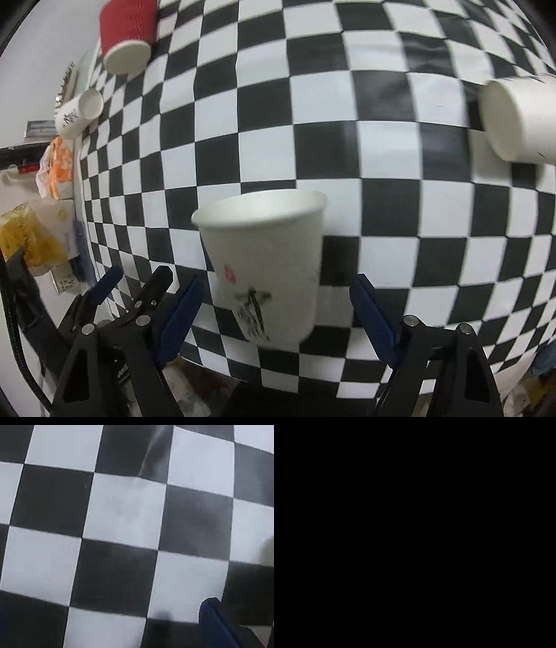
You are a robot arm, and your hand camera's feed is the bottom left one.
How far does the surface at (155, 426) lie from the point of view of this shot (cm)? approx. 17.8cm
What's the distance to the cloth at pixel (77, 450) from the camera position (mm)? approx. 171mm
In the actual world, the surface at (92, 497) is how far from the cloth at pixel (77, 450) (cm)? approx. 3.6cm
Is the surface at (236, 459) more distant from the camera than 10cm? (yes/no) yes
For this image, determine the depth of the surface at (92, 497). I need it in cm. approx. 16.8cm
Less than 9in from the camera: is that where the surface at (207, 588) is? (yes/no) yes
